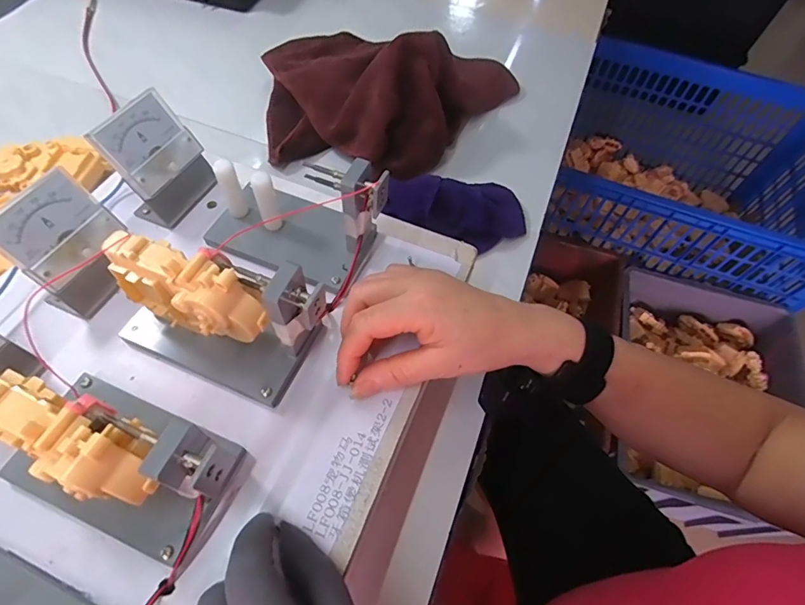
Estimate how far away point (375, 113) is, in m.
0.453
